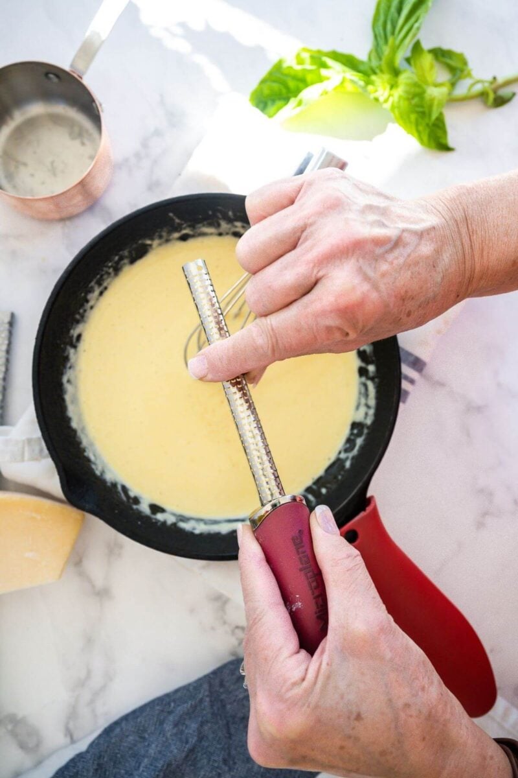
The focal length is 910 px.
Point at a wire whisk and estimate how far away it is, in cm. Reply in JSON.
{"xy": [244, 279], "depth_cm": 59.2}
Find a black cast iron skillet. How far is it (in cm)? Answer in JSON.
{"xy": [327, 489], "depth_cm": 62.1}
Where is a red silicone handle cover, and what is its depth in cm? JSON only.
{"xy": [425, 614], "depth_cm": 61.2}
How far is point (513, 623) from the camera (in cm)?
66.9
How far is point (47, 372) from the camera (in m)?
0.60
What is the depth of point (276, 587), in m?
0.51
